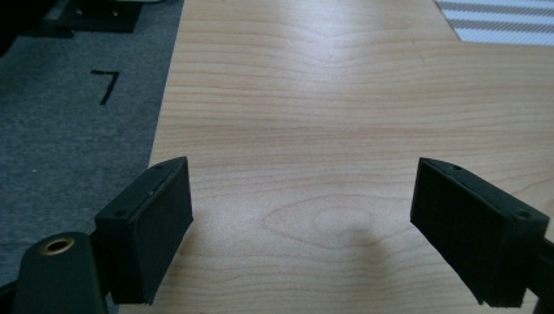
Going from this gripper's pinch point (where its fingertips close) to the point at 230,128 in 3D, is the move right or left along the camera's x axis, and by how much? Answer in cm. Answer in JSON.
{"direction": "left", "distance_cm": 3.1}

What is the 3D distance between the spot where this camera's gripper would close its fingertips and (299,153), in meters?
0.019

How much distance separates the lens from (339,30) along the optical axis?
0.598ft

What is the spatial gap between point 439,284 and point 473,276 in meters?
0.040

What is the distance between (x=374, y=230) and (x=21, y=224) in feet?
3.213

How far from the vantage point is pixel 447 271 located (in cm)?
10.8

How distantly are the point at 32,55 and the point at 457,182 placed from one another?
1.452 metres

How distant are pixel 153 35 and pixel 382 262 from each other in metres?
1.338

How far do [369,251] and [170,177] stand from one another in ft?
0.256

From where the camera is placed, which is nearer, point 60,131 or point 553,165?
point 553,165

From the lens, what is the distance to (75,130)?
922 mm

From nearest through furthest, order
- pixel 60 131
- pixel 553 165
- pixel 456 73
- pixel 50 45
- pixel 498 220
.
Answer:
pixel 498 220 < pixel 553 165 < pixel 456 73 < pixel 60 131 < pixel 50 45

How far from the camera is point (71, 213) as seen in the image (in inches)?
30.68

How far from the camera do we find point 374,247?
11.0 centimetres

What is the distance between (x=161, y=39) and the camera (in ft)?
3.873

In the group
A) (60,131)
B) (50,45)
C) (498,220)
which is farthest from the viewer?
(50,45)

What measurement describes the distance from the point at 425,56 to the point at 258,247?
15.6 cm

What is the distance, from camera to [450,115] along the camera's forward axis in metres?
0.152

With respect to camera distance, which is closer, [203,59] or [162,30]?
[203,59]

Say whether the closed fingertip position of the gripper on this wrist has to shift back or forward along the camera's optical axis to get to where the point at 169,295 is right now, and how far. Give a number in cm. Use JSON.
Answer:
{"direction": "back", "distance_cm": 1.8}

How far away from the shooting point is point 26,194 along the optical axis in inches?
31.43

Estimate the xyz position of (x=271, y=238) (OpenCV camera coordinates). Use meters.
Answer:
(-0.002, 0.031, 0.108)

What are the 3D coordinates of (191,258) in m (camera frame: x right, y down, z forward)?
(-0.031, 0.036, 0.102)

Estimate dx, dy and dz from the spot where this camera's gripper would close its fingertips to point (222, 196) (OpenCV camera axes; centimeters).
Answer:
(-3.2, 0.9, 0.2)

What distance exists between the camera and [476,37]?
19.3 cm

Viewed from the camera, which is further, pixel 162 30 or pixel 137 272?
pixel 162 30

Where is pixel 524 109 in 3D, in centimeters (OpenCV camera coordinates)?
(14.1, -2.7, 16.0)
